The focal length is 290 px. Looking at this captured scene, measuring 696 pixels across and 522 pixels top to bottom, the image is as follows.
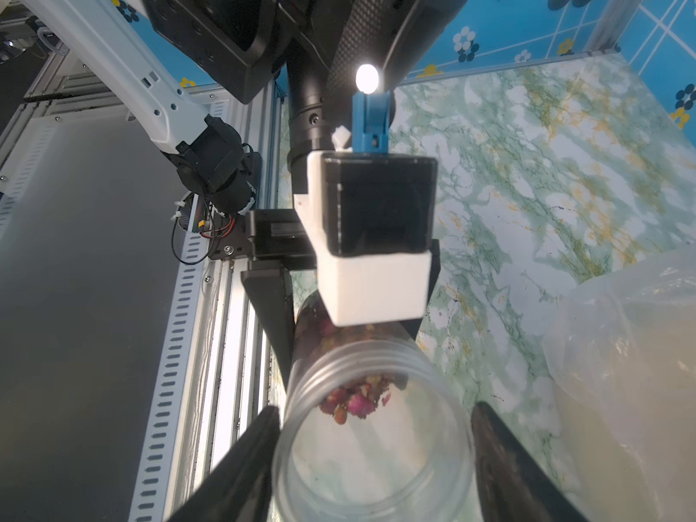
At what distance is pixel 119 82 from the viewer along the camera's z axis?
307mm

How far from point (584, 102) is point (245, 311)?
2.244 feet

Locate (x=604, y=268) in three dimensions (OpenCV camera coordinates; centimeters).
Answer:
(36.1, 1.0, 39.0)

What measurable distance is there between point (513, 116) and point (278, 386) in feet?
1.896

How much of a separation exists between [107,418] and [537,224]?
25.01 inches

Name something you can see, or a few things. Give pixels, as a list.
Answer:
- clear jar (372, 429)

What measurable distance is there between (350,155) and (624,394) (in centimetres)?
20.0

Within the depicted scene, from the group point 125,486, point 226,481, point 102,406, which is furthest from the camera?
point 102,406

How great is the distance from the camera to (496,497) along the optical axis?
0.076m

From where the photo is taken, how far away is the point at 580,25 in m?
0.550

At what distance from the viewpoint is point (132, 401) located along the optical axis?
1.281 feet

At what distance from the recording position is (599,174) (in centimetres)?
45.1

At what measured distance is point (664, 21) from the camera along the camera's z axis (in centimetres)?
46.7

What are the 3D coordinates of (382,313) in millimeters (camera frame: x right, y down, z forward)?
(10, 14, 83)

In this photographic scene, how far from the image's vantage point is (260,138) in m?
0.562

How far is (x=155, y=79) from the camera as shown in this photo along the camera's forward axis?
32.7 cm

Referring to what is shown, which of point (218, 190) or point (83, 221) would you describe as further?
point (83, 221)

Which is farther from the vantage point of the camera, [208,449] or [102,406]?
[102,406]
